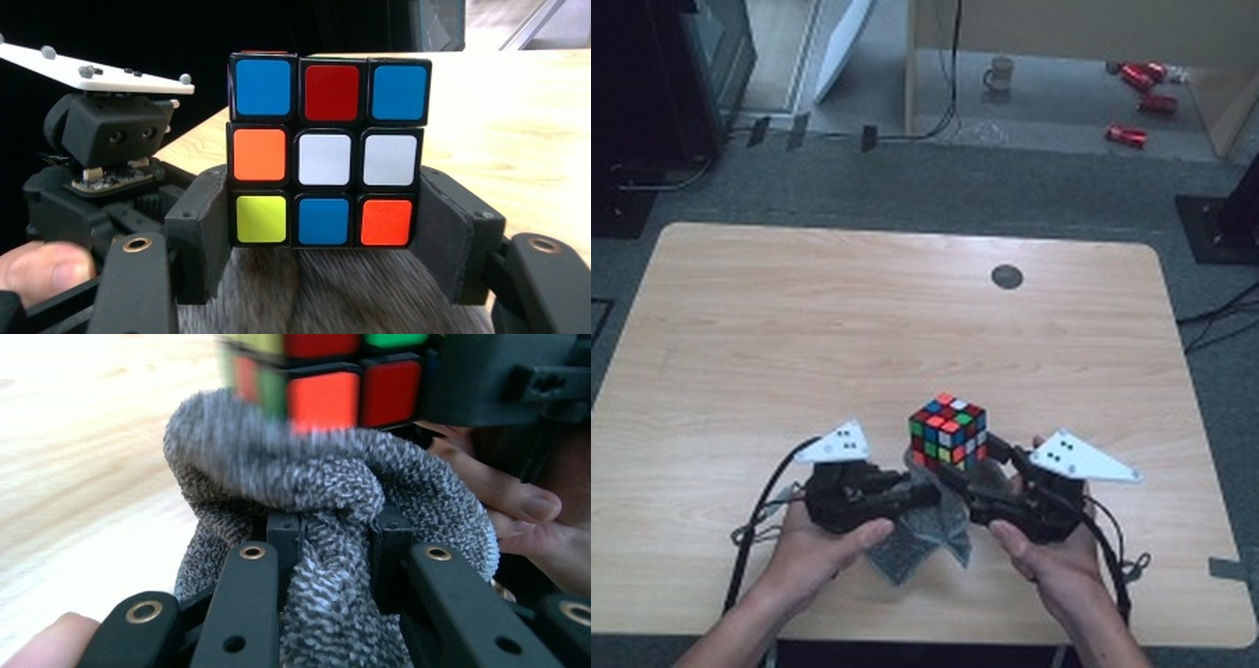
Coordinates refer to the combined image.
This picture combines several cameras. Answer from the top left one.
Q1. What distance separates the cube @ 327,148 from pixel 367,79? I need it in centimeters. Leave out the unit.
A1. 2.1

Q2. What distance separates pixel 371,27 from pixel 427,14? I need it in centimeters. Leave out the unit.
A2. 41.0

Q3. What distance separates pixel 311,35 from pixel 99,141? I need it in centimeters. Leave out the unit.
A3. 146.5

